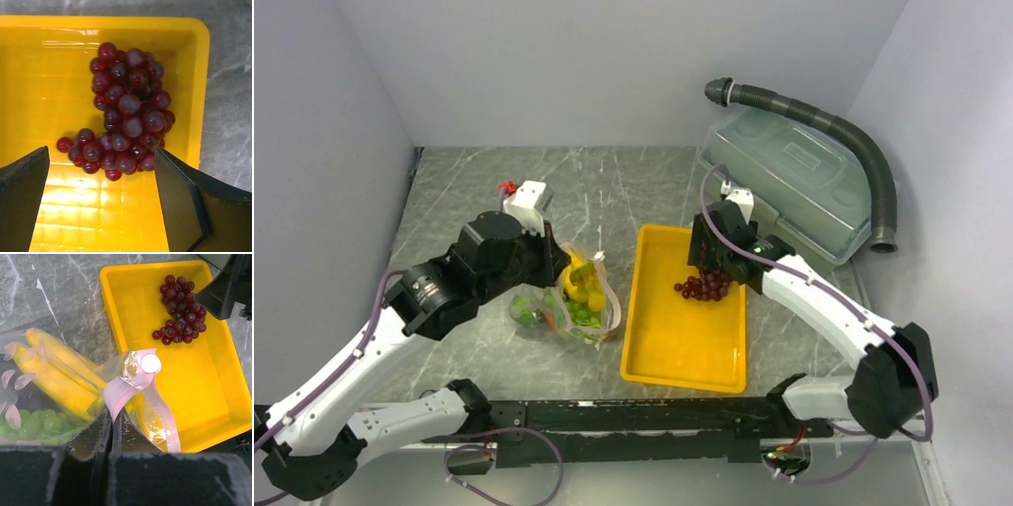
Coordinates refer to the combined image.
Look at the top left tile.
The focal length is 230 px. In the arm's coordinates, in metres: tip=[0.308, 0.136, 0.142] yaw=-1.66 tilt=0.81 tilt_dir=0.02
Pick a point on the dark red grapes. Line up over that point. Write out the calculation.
Dark red grapes: at (128, 113)
Spot straight below the gripper: (113, 138)
Gap right in the image ≈ 0.015 m
Gap up in the image ≈ 0.025 m
Image right, in the arm's axes = (cos(yaw), sin(yaw)) = (cos(-1.66), sin(-1.66)) = (-0.089, -0.996)
Image up, in the arm's axes = (-sin(yaw), cos(yaw)) = (0.996, -0.089)
Move = gap right × image right + gap up × image up = 0.015 × (-0.089, -0.996) + 0.025 × (0.996, -0.089) = (0.024, -0.017) m
New position = tip + move = (0.308, 0.136) + (0.024, -0.017) = (0.332, 0.119) m
Distance to move = √(0.024² + (-0.017)²) = 0.029 m
Lined up before moving (within 0.02 m)? 0.029 ≥ 0.02, so no
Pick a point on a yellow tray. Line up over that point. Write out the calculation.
Yellow tray: at (78, 21)
Spot straight below the gripper: (113, 138)
Gap right in the image ≈ -0.032 m
Gap up in the image ≈ 0.111 m
Image right, in the arm's axes = (cos(yaw), sin(yaw)) = (cos(-1.66), sin(-1.66)) = (-0.089, -0.996)
Image up, in the arm's axes = (-sin(yaw), cos(yaw)) = (0.996, -0.089)
Move = gap right × image right + gap up × image up = -0.032 × (-0.089, -0.996) + 0.111 × (0.996, -0.089) = (0.113, 0.022) m
New position = tip + move = (0.308, 0.136) + (0.113, 0.022) = (0.421, 0.158) m
Distance to move = √(0.113² + 0.022²) = 0.115 m
Lined up before moving (within 0.02 m)? 0.115 ≥ 0.02, so no
